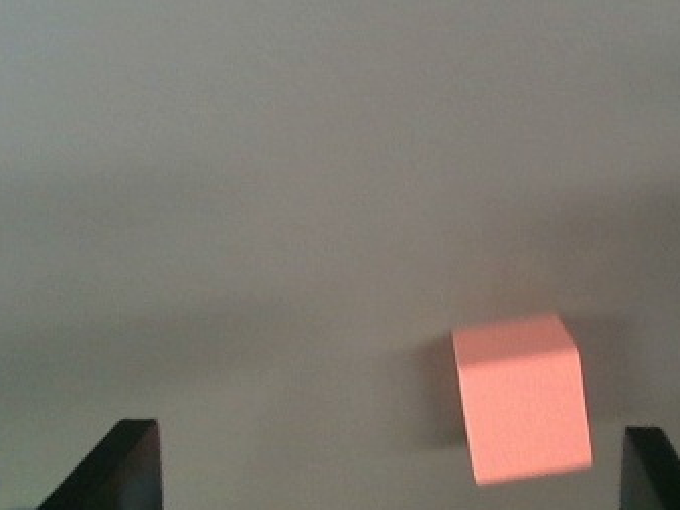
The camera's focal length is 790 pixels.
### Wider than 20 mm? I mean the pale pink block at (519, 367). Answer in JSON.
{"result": true}

